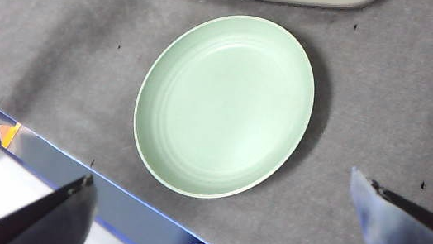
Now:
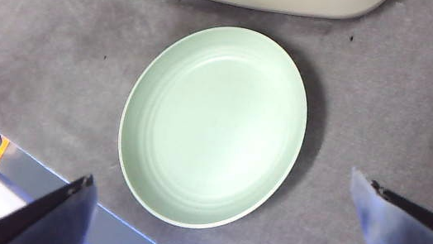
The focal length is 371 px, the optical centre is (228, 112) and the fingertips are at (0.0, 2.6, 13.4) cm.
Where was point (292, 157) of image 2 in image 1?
[298, 135]
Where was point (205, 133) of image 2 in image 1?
[216, 114]
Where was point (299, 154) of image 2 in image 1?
[305, 132]
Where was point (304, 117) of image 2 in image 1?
[311, 98]
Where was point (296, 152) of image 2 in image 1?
[302, 131]
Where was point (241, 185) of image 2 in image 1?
[250, 161]
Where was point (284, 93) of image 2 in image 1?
[292, 77]
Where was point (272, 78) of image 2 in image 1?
[281, 64]
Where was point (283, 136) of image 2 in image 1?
[290, 116]
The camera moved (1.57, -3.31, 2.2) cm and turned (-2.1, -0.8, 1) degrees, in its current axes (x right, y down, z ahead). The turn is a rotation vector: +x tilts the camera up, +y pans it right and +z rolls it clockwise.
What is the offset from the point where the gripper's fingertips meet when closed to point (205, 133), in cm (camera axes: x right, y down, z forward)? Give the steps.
In image 1: (216, 114)
Lens distortion: small
With the camera's turn undone = (216, 114) rotated by (2.1, 0.8, -1) degrees = (221, 101)
Disparity in y = 101 − 133 = -32 px
Pixels from centre = 101 − 112 = -11 px
Depth = (focal length × move down − pixels from centre × move ahead) / disparity = (371 × (-3.31) − (-11) × 2.2) / (-32) = (-1228.01 − (-24.2)) / (-32) = -1203.81 / (-32) = 37.6 cm
Right of the camera = (x − centre x) × depth / focal length = (205 − 228) × 37.6 / 371 = -2.3 cm
Down from the camera = (y − centre y) × depth / focal length = (133 − 112) × 37.6 / 371 = 2.1 cm
Offset = (right, down, depth) − fingertips = (-2.3, 2.1, 37.6) − (0.0, 2.6, 13.4) = (-2.3, -0.5, 24.2) cm
Between the fingers? no
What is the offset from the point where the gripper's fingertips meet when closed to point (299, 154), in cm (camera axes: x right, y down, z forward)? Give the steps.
In image 1: (305, 132)
Lens distortion: small
With the camera's turn undone = (305, 132) rotated by (2.1, 0.8, -1) degrees = (311, 117)
Disparity in y = 117 − 154 = -37 px
Pixels from centre = 117 − 112 = 5 px
Depth = (focal length × move down − pixels from centre × move ahead) / disparity = (371 × (-3.31) − 5 × 2.2) / (-37) = (-1228.01 − 11) / (-37) = -1239.01 / (-37) = 33.5 cm
Right of the camera = (x − centre x) × depth / focal length = (299 − 228) × 33.5 / 371 = 6.4 cm
Down from the camera = (y − centre y) × depth / focal length = (154 − 112) × 33.5 / 371 = 3.8 cm
Offset = (right, down, depth) − fingertips = (6.4, 3.8, 33.5) − (0.0, 2.6, 13.4) = (6.4, 1.2, 20.1) cm
Between the fingers? no
